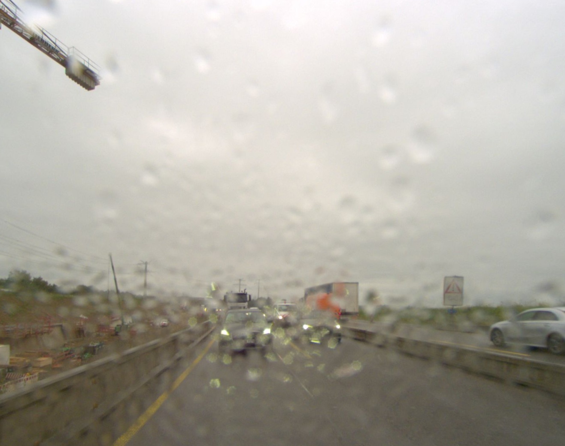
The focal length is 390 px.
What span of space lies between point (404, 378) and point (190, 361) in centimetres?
629

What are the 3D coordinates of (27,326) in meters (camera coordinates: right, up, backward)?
(-36.46, -14.14, -50.61)

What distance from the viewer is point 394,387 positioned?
25.6 feet

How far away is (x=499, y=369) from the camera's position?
8.05 meters

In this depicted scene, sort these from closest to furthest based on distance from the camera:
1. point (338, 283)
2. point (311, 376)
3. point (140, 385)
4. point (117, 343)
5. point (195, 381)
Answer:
point (140, 385) < point (195, 381) < point (311, 376) < point (338, 283) < point (117, 343)

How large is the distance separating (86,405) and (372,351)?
11.6 m

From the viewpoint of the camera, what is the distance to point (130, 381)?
6.38 metres

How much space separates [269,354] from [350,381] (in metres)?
4.85

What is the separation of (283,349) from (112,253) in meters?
66.0

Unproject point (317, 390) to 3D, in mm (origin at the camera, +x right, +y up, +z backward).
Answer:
(692, -3326, -7449)

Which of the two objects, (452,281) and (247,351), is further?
(452,281)

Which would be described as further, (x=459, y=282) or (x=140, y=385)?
(x=459, y=282)

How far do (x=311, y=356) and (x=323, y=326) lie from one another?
162 inches

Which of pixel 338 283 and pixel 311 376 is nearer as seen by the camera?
pixel 311 376

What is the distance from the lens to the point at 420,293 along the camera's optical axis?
2816cm

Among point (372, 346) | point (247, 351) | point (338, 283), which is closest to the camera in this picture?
point (247, 351)

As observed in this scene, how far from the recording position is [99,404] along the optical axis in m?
4.83

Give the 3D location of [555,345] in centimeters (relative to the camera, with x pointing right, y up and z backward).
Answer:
(803, -366, -1198)

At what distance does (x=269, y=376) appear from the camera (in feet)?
29.0

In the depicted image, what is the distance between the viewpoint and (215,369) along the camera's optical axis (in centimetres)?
984

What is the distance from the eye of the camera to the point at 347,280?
3665cm

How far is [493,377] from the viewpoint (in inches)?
322

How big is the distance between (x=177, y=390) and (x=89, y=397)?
3040 mm
